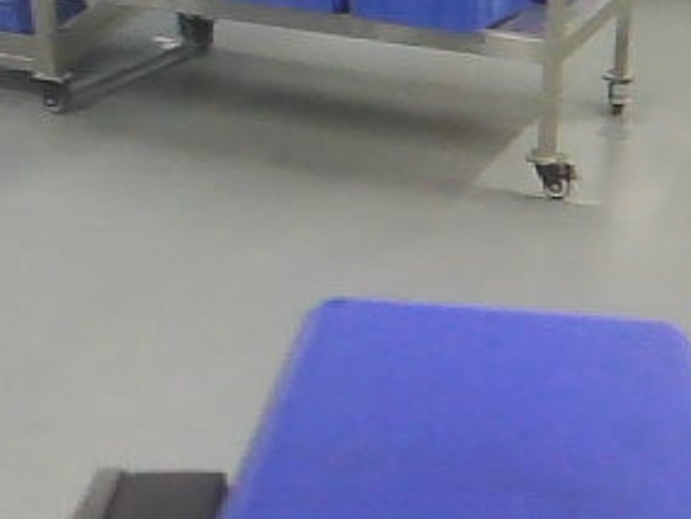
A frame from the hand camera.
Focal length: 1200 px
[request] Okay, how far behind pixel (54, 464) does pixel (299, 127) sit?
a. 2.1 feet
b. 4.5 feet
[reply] b
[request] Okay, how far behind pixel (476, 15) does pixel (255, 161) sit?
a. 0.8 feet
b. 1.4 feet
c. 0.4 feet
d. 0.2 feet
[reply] b
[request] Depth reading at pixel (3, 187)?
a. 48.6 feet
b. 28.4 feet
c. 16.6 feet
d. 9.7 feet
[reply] d
